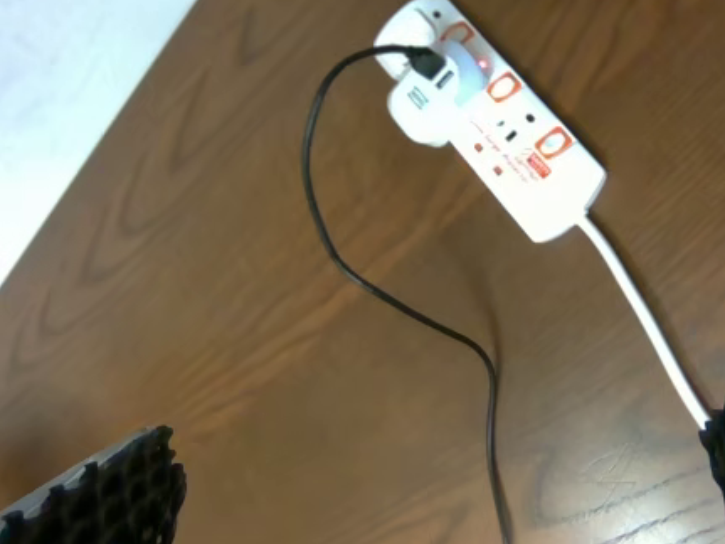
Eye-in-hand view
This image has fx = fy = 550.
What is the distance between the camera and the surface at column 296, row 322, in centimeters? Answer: 50.4 centimeters
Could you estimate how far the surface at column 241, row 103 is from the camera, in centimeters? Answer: 52.8 centimeters
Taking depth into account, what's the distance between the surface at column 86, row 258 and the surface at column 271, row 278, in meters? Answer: 0.282 meters
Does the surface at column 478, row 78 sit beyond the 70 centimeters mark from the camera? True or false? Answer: False
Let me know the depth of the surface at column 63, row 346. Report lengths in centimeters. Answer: 70.3 centimeters
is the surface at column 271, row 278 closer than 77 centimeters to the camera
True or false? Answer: True
